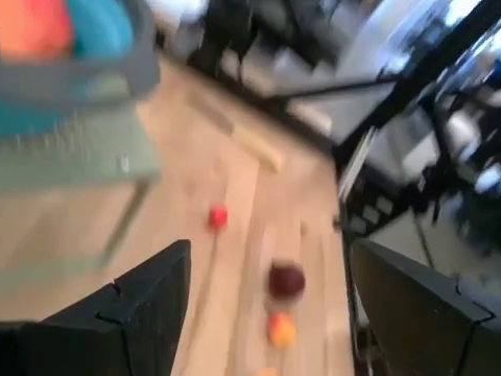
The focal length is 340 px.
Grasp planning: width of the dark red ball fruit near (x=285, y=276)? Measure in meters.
0.045 m.
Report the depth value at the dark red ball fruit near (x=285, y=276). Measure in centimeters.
42.8 cm.
